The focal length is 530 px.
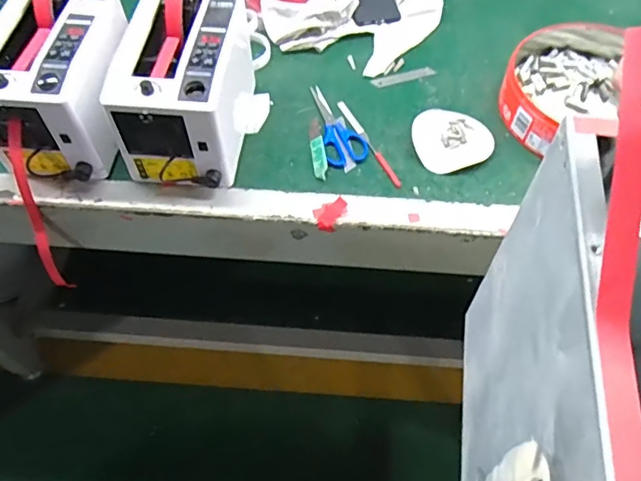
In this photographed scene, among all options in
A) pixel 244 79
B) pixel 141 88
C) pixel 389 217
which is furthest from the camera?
pixel 244 79

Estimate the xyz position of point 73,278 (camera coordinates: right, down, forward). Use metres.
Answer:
(-0.572, 0.088, 1.236)

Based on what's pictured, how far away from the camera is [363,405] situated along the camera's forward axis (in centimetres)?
119.8

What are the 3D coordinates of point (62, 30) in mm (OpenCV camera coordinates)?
(-312, -254, 646)

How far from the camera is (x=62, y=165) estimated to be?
2.238ft

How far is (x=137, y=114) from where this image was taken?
597mm

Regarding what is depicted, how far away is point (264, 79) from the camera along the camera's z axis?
80.9 cm

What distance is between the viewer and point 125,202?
675mm

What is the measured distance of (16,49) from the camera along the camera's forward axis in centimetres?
64.1

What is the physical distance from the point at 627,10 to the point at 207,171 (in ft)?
2.521

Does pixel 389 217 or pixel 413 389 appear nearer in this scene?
pixel 389 217

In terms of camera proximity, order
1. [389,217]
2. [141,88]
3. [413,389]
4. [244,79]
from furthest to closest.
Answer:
[413,389], [244,79], [389,217], [141,88]

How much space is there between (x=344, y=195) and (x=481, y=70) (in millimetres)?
338

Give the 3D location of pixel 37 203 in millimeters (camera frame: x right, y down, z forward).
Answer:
(-351, -46, 664)

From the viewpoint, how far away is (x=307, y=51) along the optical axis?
33.06 inches

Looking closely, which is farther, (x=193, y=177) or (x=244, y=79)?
(x=244, y=79)

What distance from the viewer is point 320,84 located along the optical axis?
803 mm

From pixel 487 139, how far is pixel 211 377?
871 mm

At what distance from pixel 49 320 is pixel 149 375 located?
0.264m

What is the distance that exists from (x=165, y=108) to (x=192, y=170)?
103 millimetres

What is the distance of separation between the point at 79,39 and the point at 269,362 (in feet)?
2.673

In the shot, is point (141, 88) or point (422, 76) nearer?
point (141, 88)

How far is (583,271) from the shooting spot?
0.927 feet
